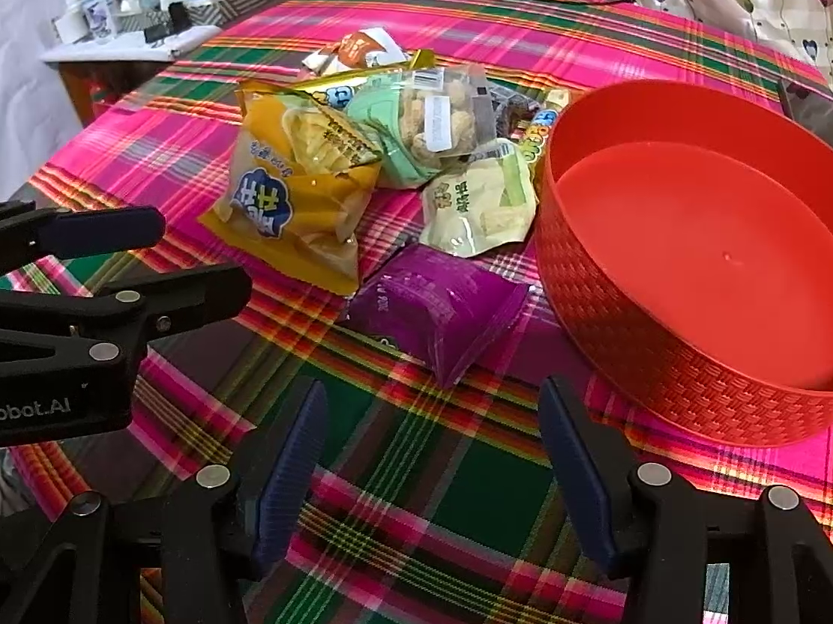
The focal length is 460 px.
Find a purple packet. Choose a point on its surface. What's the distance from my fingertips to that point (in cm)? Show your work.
Where the fingertips would meet: at (434, 391), depth ≈ 12.9 cm
Purple packet: at (436, 310), depth ≈ 17.0 cm
Forward = object depth − fingertip depth = 17.0 − 12.9 = 4.1 cm
Right of the fingertips ≈ 0.1 cm
Down from the fingertips ≈ -1.9 cm
Straight-line distance = √(forward² + right² + down²) = √(4.1² + 0.1² + (-1.9)²) = 4.5 cm
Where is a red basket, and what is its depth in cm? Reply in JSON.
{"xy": [717, 392], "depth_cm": 12.9}
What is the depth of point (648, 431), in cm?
16.2
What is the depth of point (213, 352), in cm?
19.8
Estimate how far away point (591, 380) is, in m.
0.18
